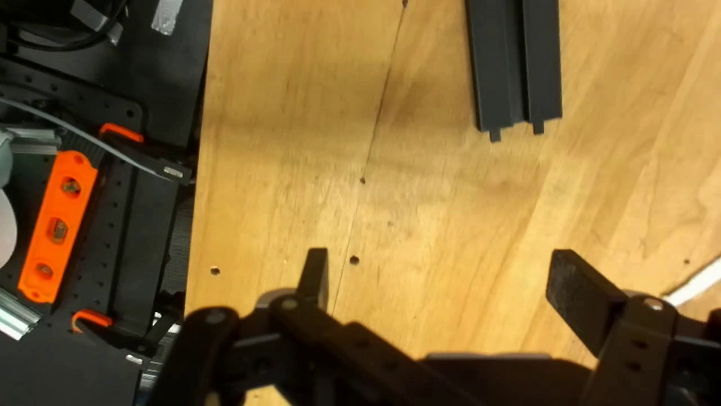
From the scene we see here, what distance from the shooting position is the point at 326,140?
35.0 centimetres

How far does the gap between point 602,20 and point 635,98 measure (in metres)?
0.069

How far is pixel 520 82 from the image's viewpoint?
12.72 inches

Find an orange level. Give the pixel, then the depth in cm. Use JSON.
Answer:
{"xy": [62, 203], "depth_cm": 42.7}

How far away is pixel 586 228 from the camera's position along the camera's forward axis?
371 mm

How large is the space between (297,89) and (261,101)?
0.105 feet

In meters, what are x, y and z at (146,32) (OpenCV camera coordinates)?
(-0.212, -0.169, 0.406)

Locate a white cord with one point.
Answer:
(699, 282)

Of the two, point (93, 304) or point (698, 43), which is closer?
point (698, 43)

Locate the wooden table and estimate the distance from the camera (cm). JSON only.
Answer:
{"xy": [282, 140], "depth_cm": 35.1}

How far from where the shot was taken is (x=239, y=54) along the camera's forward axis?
0.329 meters

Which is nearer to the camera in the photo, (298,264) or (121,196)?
(298,264)

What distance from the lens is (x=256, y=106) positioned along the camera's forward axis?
34.2cm

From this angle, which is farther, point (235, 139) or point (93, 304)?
point (93, 304)

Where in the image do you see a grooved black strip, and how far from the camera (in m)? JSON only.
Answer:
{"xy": [490, 74], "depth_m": 0.319}

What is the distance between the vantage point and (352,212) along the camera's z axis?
370 millimetres

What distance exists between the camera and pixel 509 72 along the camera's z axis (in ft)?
1.052

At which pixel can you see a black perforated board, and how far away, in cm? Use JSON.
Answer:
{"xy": [101, 236], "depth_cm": 46.3}

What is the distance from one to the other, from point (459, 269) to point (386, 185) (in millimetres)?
107

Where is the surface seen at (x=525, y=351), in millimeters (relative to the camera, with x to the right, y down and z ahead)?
(162, 146, 412)

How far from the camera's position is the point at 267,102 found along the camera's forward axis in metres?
0.341
